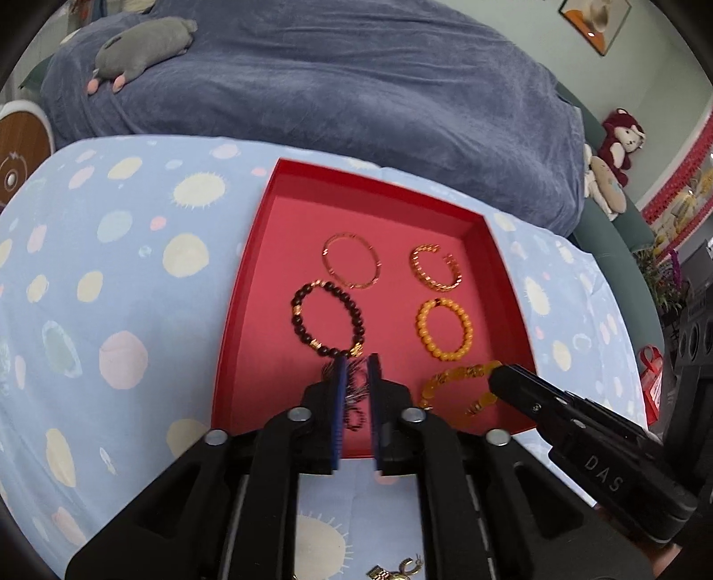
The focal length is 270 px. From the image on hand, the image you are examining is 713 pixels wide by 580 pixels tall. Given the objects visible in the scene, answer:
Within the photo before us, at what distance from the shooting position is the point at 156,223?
8.23 inches

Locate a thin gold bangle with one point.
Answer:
[326, 265]

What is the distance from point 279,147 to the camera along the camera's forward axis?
12.79 inches

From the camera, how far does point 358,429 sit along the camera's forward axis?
0.174 meters

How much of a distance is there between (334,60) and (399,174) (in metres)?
0.771

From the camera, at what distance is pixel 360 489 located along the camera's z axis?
15.2 centimetres

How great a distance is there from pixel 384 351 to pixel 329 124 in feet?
2.147

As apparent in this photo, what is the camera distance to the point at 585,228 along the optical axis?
916 mm

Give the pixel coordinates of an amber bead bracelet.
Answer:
(449, 376)

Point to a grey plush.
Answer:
[142, 48]

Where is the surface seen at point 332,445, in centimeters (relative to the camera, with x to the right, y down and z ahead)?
(-0.7, 4.3, 6.8)

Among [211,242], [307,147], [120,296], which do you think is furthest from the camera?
[307,147]

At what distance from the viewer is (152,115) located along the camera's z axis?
493 millimetres

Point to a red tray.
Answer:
[248,268]

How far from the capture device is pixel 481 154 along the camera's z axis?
29.27 inches

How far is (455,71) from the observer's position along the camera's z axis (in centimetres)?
79.2

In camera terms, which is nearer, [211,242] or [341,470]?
[341,470]

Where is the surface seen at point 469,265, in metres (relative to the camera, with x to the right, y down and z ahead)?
(0.133, -0.029, 0.306)

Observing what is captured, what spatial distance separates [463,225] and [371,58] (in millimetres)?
898

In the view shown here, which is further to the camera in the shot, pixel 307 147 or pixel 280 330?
pixel 307 147

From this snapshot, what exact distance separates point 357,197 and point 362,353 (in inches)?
6.22

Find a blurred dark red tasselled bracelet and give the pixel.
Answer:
(357, 416)

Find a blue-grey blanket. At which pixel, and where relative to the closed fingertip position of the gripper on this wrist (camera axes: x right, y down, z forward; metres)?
(357,89), offset (0.000, -0.623, 0.522)
